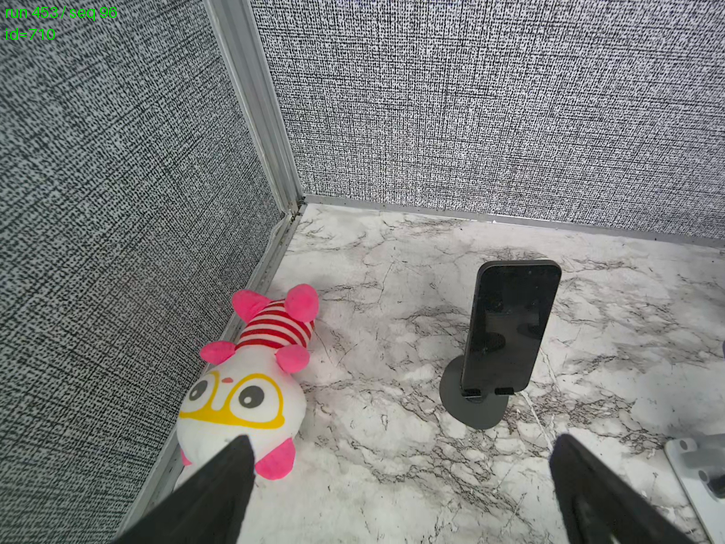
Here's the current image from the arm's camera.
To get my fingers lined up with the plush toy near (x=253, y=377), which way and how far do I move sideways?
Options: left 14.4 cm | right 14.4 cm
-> left 14.4 cm
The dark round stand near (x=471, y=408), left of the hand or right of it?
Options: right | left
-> right
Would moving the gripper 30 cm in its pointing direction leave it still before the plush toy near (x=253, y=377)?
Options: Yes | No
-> No
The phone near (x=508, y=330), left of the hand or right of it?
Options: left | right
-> right
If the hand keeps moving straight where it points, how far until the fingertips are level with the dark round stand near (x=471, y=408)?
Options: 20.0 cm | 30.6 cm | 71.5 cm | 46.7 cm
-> 20.0 cm
